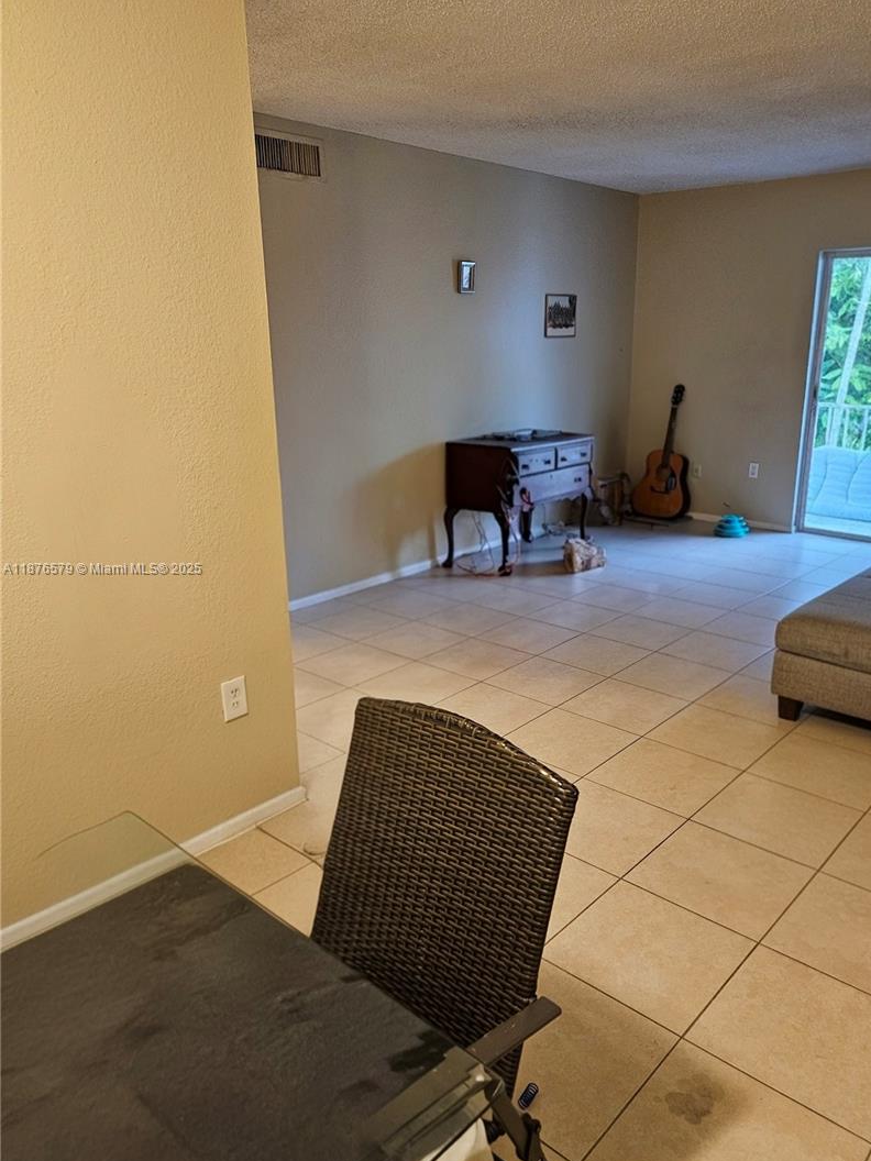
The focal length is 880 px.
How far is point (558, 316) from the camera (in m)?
6.115
